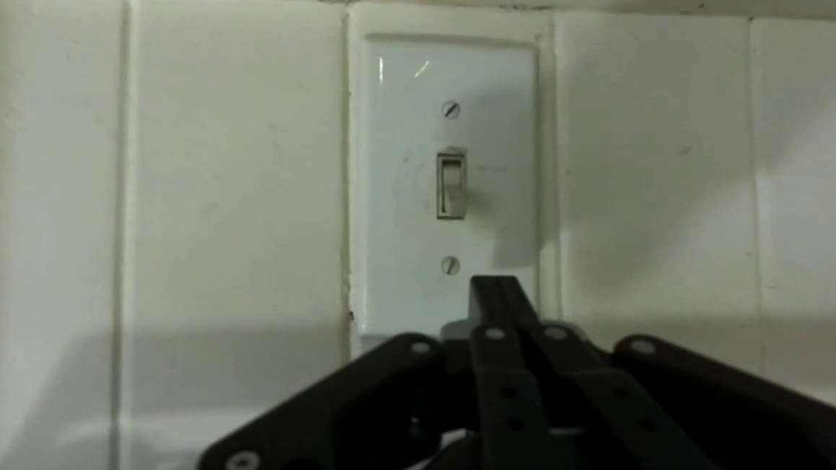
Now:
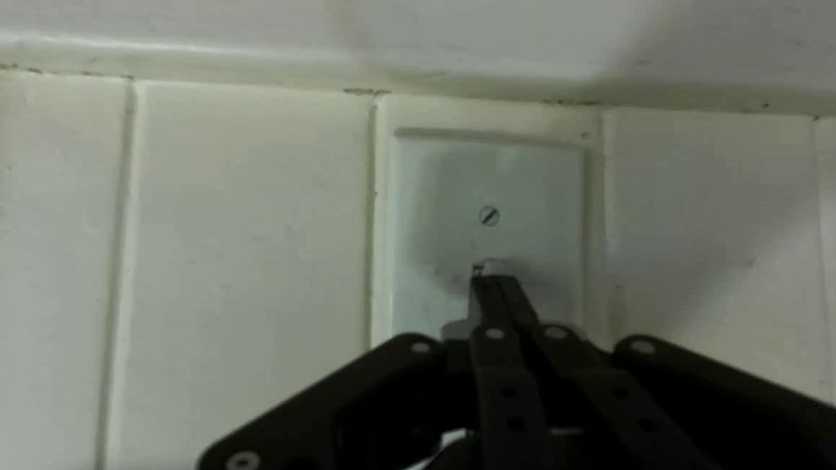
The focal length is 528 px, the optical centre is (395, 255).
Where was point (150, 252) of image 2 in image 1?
[150, 147]
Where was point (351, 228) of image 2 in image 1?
[328, 124]
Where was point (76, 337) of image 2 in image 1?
[90, 222]
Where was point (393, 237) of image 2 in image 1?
[366, 131]
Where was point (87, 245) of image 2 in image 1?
[94, 141]
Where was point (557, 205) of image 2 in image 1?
[512, 101]
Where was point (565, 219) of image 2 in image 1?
[520, 114]
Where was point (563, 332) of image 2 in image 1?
on the gripper
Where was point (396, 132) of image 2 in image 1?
[367, 37]
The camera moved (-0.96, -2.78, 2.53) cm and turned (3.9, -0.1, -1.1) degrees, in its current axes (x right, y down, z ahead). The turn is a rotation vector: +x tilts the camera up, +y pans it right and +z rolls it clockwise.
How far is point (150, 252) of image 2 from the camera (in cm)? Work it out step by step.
In image 1: (150, 147)
Lens distortion: small
Without the rotation = (150, 147) rotated by (-3.9, 0.1, 1.1) degrees = (156, 179)
Disparity in y = 179 − 252 = -73 px
Pixels from centre = 179 − 255 = -76 px
Depth = (focal length × move down − pixels from centre × move ahead) / disparity = (528 × (-2.78) − (-76) × 2.53) / (-73) = (-1467.84 − (-192.28)) / (-73) = -1275.56 / (-73) = 17.5 cm
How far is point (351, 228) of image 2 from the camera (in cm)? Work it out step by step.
In image 1: (328, 124)
Lens distortion: small
Without the rotation = (328, 124) rotated by (-3.9, 0.1, 1.1) degrees = (332, 160)
Disparity in y = 160 − 228 = -68 px
Pixels from centre = 160 − 255 = -95 px
Depth = (focal length × move down − pixels from centre × move ahead) / disparity = (528 × (-2.78) − (-95) × 2.53) / (-68) = (-1467.84 − (-240.35)) / (-68) = -1227.49 / (-68) = 18.1 cm
